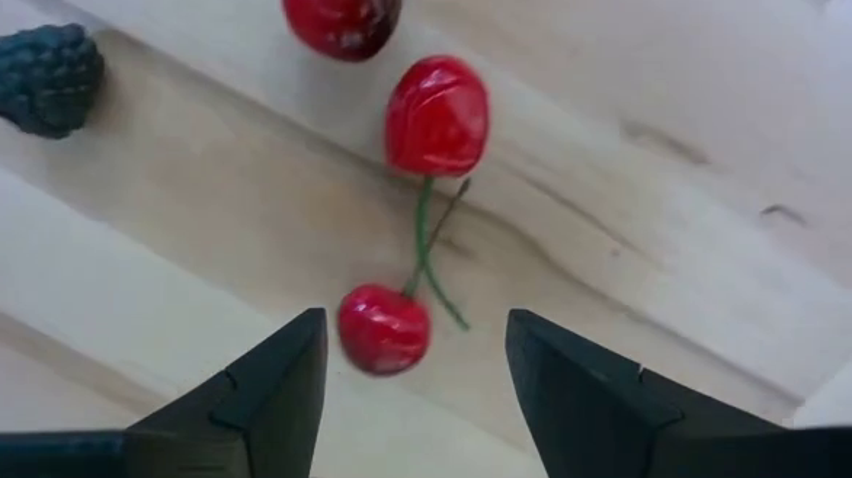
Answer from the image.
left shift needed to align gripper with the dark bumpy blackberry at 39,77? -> yes
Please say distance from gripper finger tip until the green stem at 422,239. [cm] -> 2.6
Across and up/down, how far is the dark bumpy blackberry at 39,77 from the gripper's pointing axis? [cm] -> left by 8.5; up by 5.5
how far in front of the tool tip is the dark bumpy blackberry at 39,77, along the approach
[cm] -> 1.2
